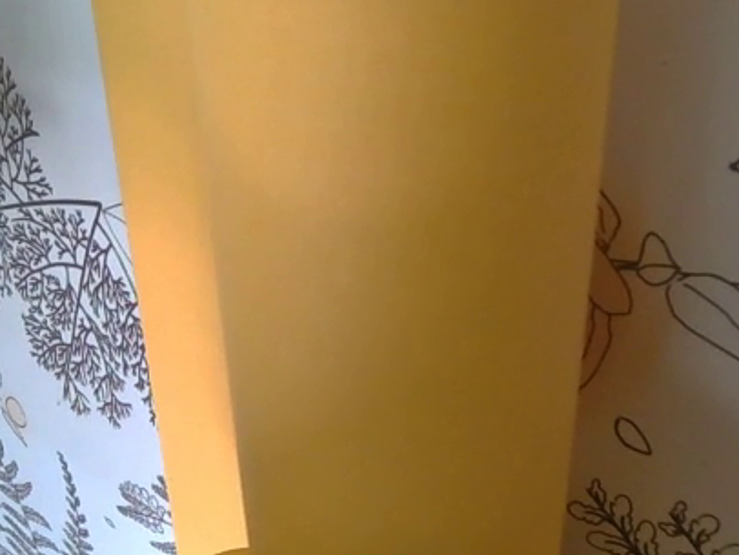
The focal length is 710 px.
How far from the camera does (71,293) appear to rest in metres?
0.13

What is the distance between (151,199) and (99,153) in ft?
0.06

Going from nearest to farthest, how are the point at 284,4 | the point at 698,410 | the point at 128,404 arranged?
the point at 284,4 → the point at 698,410 → the point at 128,404

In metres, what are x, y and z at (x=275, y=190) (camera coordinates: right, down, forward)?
(-0.006, -0.006, 0.050)

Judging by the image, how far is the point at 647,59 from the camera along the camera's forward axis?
0.06 meters

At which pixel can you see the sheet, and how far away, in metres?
(383, 233), 0.049 metres

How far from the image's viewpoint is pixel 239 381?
5.5 cm

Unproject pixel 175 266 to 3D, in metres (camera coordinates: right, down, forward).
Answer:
(-0.027, -0.001, 0.100)

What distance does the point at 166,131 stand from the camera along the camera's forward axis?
9.1 cm

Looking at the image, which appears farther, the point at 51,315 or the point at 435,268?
the point at 51,315

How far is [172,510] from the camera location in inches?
5.04

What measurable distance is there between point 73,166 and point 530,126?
92 mm

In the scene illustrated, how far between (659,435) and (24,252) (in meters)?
0.12

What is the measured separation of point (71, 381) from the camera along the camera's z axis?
13.8 centimetres

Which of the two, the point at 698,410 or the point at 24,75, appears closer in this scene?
the point at 698,410

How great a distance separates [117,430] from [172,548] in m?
0.03

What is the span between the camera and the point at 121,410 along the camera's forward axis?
0.427 feet

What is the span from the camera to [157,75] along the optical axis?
0.290 ft
